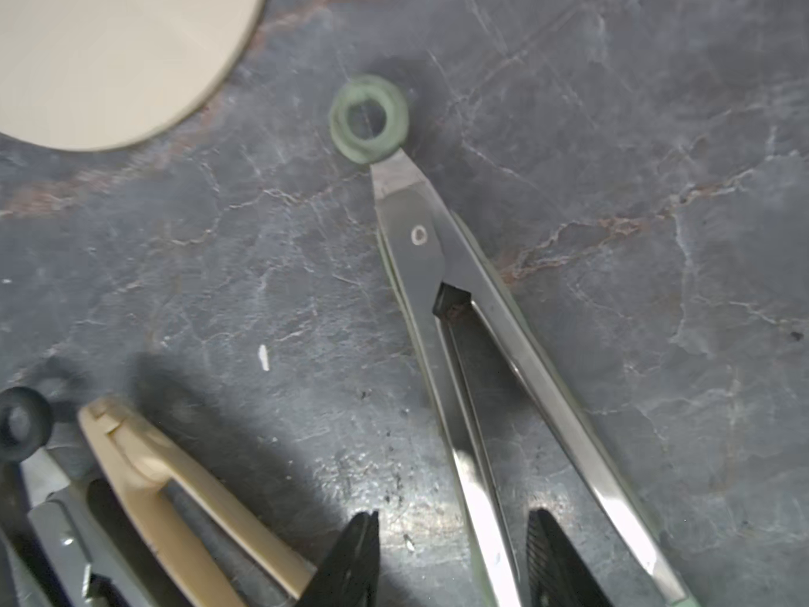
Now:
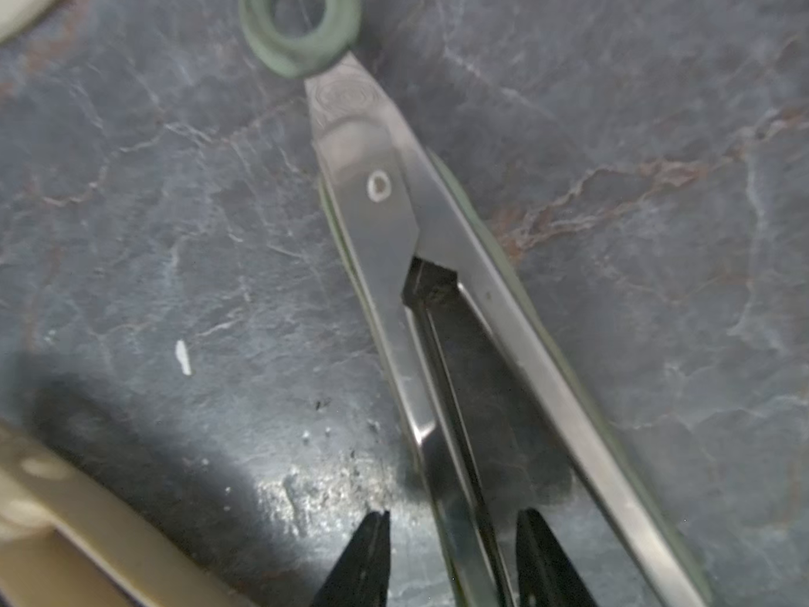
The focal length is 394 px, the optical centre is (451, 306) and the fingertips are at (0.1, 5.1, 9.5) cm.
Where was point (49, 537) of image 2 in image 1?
[167, 488]
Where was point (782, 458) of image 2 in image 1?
[716, 438]
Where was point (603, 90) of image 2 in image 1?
[572, 169]
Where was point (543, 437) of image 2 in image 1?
[534, 420]
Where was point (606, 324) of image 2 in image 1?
[579, 334]
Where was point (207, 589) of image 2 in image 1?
[273, 542]
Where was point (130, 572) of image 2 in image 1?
[224, 517]
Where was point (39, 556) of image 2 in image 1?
[157, 503]
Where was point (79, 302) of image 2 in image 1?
[189, 315]
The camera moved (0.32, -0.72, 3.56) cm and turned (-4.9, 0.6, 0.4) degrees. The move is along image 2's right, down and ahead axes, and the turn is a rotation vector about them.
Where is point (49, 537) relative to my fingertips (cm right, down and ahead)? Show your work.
Match in image 1: (167, 488)
Lens distortion: small
Corrected for the turn = (167, 488) rotated by (4.9, -0.6, -0.4) degrees = (172, 452)
Disparity in x = 172 − 49 = 123 px
Pixels from centre = 172 − 451 = -279 px
Depth = (focal length × move right − pixels from centre × move ahead) ÷ disparity = (394 × 0.32 − (-279) × 3.56) ÷ 123 = (126.08 − (-993.24)) ÷ 123 = 1119.32 ÷ 123 = 9.1 cm
Right of the camera ≈ -9.3 cm
Down from the camera ≈ 5.0 cm
From the fingertips = (right, down, depth) − fingertips = (-9.3, 5.0, 9.1) − (0.1, 5.1, 9.5) = (-9.4, -0.1, -0.4) cm
Between the fingers? no
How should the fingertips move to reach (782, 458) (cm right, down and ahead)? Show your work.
Match in image 1: (716, 438)
Lens distortion: small
Corrected for the turn = (716, 438) rotated by (4.9, -0.6, -0.4) degrees = (705, 399)
Disparity in x = 705 − 782 = -77 px
Pixels from centre = 705 − 451 = 254 px
Depth = (focal length × move right − pixels from centre × move ahead) ÷ disparity = (394 × 0.32 − 254 × 3.56) ÷ (-77) = (126.08 − 904.24) ÷ (-77) = -778.16 ÷ (-77) = 10.1 cm
Right of the camera ≈ 8.5 cm
Down from the camera ≈ 3.6 cm
From the fingertips = (right, down, depth) − fingertips = (8.5, 3.6, 10.1) − (0.1, 5.1, 9.5) = (8.4, -1.5, 0.6) cm
Between the fingers? no
